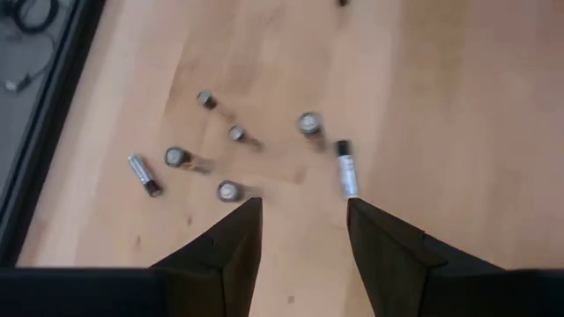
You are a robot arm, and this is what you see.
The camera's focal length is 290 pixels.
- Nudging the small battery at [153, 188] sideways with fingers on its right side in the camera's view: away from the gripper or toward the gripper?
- away from the gripper
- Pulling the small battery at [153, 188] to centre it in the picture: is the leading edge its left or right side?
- right
